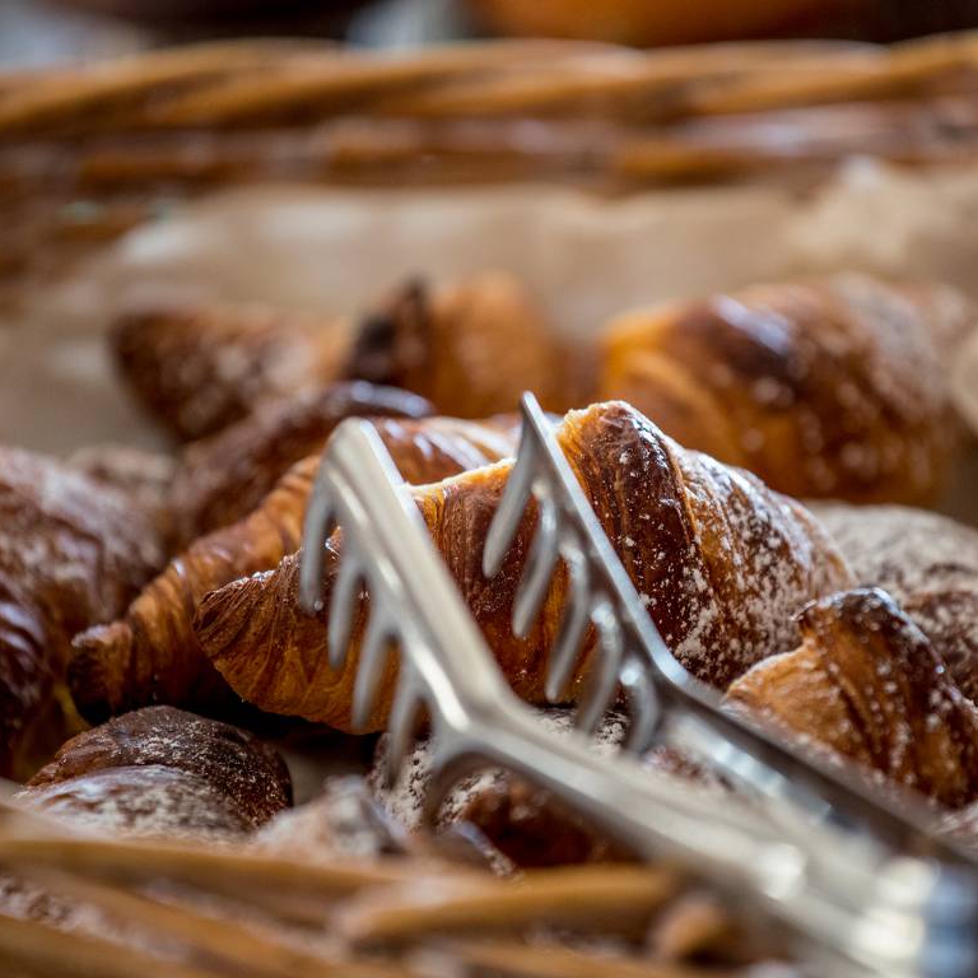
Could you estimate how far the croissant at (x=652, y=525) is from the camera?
about 20.9 inches
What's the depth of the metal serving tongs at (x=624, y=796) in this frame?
about 15.4 inches
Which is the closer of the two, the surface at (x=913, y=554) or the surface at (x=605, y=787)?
the surface at (x=605, y=787)
